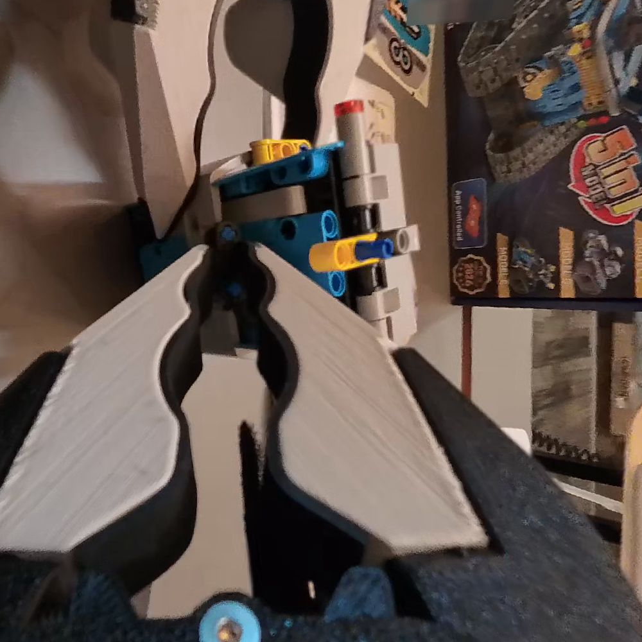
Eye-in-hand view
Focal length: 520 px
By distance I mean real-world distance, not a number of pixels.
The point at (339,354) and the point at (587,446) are 3.77 metres apart.
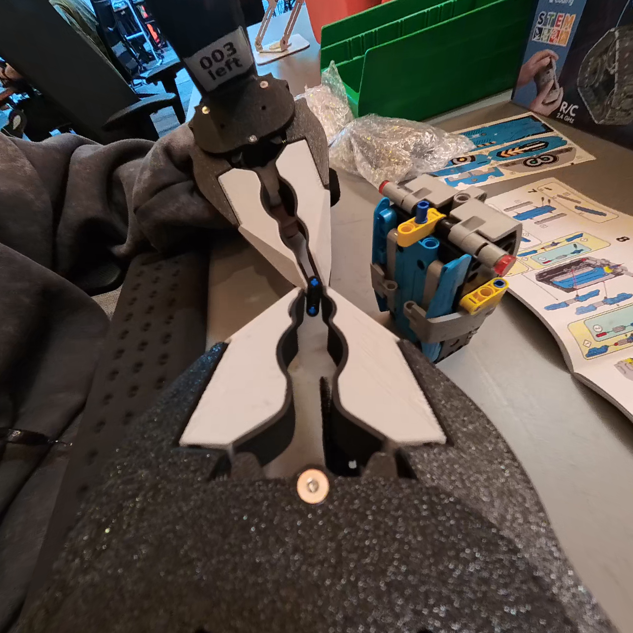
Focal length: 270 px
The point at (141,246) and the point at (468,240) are 0.35 metres apart.
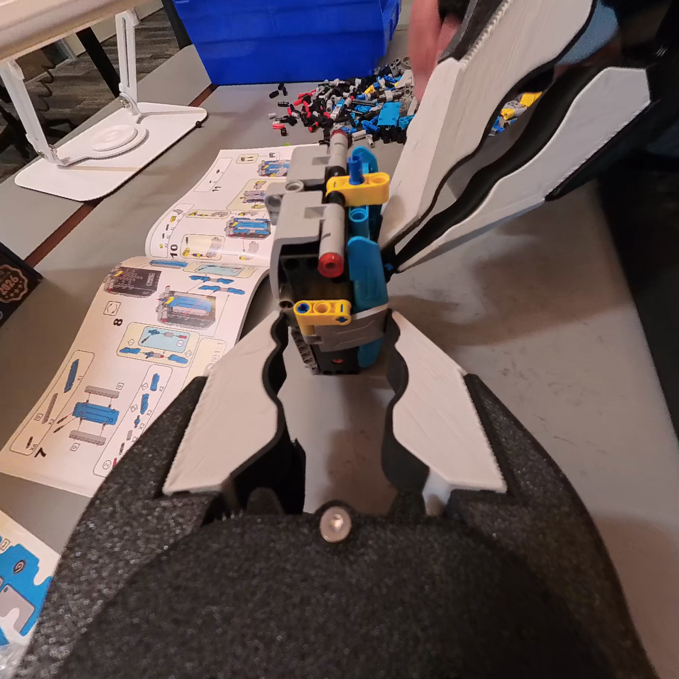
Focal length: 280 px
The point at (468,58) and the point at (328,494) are 0.19 metres apart.
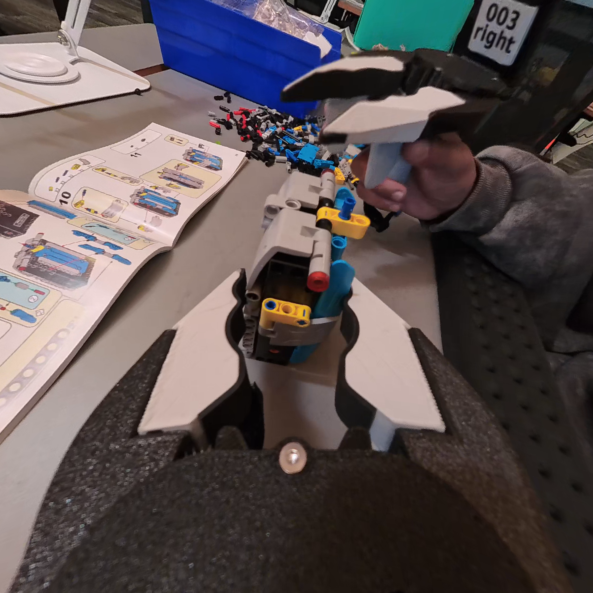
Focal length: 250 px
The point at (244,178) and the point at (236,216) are 0.08 metres apart.
